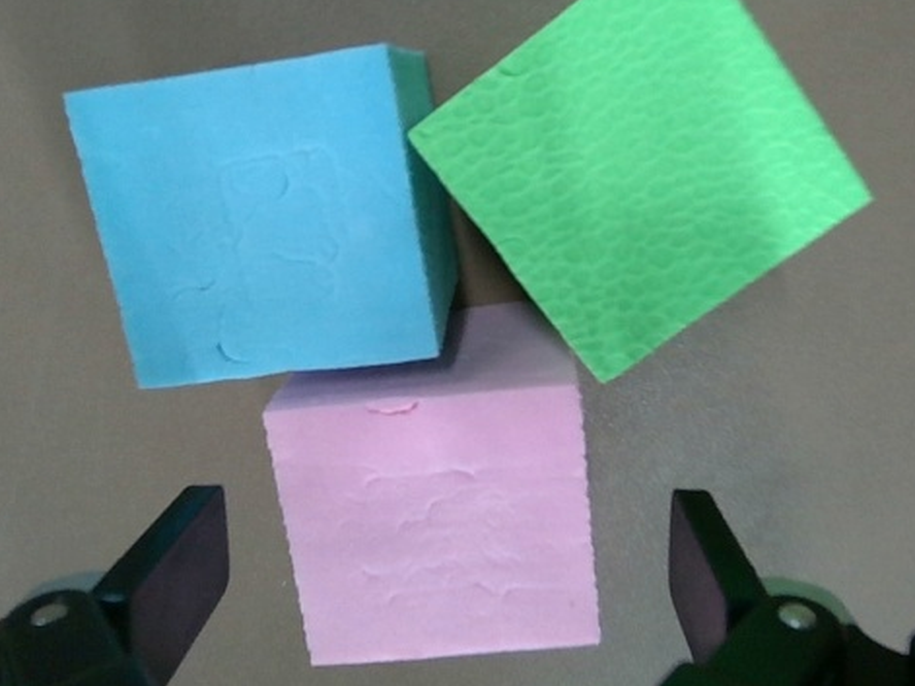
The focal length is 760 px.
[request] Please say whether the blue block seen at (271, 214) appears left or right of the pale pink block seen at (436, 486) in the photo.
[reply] Left
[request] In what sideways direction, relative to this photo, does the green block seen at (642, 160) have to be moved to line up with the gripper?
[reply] Left
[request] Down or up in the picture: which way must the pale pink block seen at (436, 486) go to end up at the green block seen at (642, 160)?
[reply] Up
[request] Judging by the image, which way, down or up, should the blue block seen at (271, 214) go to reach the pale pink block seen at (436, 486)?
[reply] Down
